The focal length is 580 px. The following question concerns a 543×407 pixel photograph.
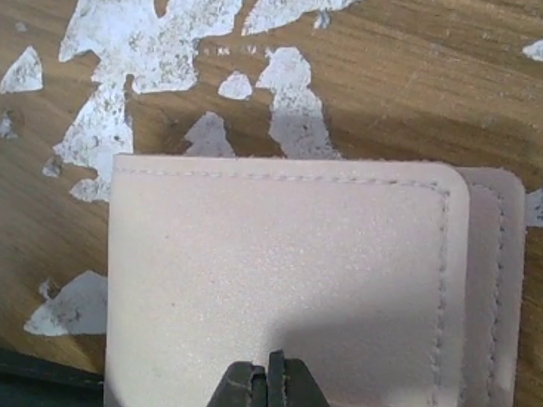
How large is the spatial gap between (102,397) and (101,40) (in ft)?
0.273

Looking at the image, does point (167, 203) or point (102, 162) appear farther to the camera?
point (102, 162)

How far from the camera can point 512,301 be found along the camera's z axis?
3.64 inches

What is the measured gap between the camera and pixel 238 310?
10.2 cm

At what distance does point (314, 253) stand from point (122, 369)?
0.050m

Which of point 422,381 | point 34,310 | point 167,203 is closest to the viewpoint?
point 422,381

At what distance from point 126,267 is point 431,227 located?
0.060 metres

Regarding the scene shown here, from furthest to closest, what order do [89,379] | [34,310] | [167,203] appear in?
[34,310] > [89,379] > [167,203]

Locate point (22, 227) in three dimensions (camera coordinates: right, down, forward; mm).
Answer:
(-66, 6, 153)

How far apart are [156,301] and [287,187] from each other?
0.036m

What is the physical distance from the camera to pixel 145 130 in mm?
133

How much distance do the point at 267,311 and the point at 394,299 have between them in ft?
0.074

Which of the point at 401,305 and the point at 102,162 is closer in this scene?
the point at 401,305

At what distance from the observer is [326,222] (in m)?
0.094

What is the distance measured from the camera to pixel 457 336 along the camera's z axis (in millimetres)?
85

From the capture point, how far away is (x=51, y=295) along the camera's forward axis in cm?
14.9

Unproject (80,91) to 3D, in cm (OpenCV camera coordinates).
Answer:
(-4.7, -2.8, 14.3)

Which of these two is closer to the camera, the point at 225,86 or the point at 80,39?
the point at 225,86

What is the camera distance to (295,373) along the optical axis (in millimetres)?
86

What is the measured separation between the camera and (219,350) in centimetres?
10.5

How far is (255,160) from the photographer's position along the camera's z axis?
0.100 m

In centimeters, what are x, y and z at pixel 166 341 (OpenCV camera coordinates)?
(-2.0, 2.6, 11.0)
